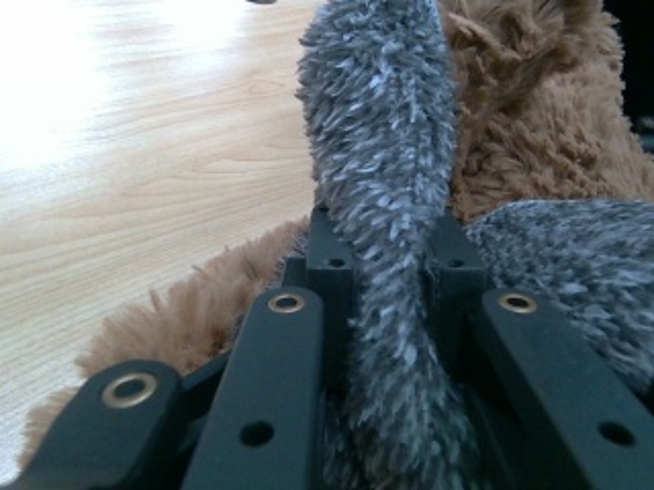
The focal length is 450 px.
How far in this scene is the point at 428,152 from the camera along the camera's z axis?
3.87 inches

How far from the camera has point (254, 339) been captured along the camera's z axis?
2.67 inches

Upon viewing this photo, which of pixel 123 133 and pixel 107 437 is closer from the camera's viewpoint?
pixel 107 437

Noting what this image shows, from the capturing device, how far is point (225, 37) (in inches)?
13.66

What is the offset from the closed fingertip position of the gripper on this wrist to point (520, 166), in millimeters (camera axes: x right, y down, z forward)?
(57, -37, 49)

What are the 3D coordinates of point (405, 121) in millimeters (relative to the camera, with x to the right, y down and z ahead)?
(18, -27, 98)

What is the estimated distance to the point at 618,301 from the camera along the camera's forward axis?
8.3 cm

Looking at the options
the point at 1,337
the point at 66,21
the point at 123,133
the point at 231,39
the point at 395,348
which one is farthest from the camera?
the point at 231,39

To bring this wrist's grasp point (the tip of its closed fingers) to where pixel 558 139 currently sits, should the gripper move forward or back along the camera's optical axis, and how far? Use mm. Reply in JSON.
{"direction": "forward", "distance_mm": 45}

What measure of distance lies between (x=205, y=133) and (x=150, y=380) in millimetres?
229

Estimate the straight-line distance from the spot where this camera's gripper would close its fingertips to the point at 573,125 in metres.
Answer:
0.10

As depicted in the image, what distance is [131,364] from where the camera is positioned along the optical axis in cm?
6.6

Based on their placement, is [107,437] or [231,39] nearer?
[107,437]

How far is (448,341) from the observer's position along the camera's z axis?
0.08 meters

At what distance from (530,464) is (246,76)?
0.32 m

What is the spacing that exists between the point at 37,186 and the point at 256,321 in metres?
0.19

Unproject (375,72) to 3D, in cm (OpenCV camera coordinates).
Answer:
(1.1, -3.9, 10.0)

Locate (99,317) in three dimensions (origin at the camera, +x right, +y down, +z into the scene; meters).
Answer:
(-0.091, 0.029, 0.183)

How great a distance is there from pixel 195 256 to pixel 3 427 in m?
0.10

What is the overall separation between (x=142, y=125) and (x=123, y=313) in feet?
0.40

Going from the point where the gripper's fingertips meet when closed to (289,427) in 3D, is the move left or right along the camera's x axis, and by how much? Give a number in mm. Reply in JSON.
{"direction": "left", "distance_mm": 20}

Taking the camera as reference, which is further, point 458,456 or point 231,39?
point 231,39

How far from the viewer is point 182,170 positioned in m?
0.25

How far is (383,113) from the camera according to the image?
0.10 meters

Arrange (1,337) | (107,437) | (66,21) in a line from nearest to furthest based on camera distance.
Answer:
(107,437) → (1,337) → (66,21)

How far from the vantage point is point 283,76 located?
1.103ft

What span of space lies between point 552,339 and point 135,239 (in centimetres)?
19.1
